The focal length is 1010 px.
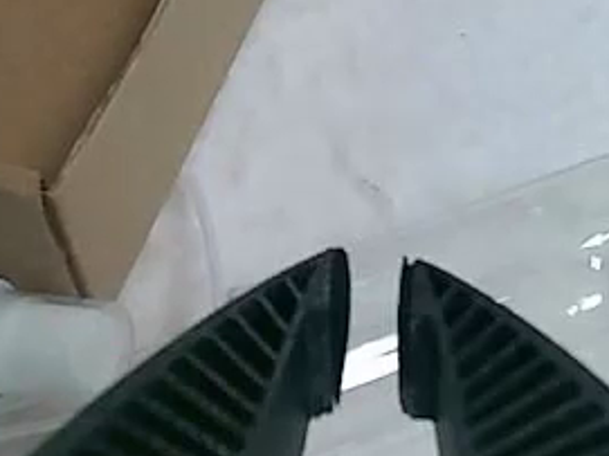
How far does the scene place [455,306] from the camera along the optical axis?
12.7 centimetres

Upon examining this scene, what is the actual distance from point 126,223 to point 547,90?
0.363 feet

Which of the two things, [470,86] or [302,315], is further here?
[470,86]

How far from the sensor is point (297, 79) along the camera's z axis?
0.835 ft

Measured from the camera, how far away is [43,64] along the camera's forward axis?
25.9cm

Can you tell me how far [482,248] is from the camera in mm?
227

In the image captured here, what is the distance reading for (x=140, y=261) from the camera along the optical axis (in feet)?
0.750

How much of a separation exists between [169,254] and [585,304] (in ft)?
0.302

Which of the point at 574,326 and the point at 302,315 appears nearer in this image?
the point at 302,315

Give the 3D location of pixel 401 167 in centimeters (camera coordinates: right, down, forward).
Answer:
(2.3, -1.4, 24.0)

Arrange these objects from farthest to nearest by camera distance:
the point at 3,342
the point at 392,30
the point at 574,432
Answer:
the point at 392,30
the point at 3,342
the point at 574,432

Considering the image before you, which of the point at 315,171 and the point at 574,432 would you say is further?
the point at 315,171

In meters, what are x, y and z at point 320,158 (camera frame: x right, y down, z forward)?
(0.004, -0.017, 0.242)

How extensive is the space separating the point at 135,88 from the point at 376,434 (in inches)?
3.24

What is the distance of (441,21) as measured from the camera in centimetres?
26.4

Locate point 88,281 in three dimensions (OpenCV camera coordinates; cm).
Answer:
(-4.0, 1.0, 20.0)

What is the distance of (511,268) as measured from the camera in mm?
225

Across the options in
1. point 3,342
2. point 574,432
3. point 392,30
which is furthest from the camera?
point 392,30

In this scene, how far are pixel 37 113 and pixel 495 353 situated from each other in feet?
0.542

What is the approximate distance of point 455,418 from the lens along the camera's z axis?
0.349ft

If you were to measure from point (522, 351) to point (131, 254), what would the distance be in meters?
0.120

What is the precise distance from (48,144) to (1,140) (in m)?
0.011

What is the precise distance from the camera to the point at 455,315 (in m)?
0.126
